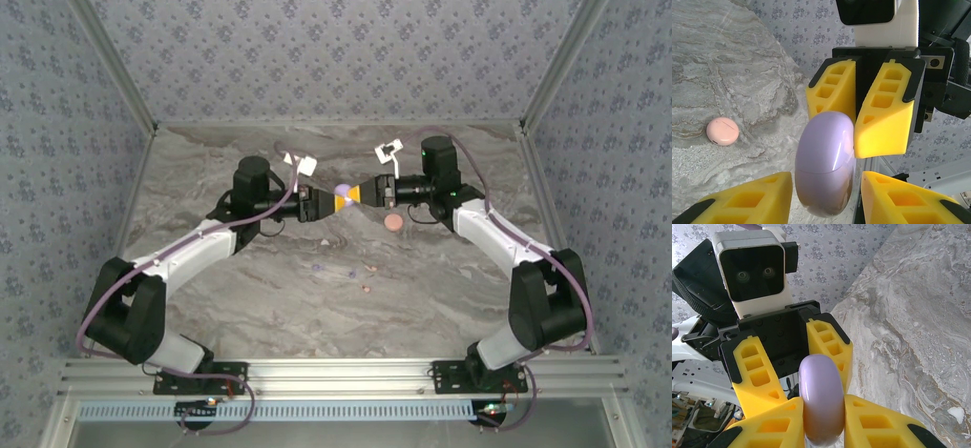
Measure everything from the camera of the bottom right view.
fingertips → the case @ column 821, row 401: 1.5 centimeters.
